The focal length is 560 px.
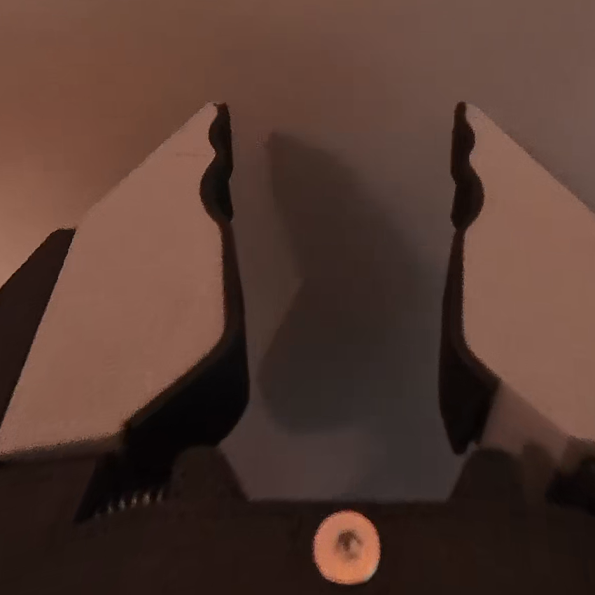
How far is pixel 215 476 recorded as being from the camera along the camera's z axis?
0.215 ft

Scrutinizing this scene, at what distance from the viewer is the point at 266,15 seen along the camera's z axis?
0.543 feet

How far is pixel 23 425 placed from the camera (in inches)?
2.81

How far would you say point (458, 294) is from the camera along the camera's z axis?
0.082 metres

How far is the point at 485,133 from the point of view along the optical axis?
11.1 centimetres

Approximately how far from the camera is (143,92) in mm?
168

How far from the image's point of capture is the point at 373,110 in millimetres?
159

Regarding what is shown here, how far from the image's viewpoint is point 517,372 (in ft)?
0.236
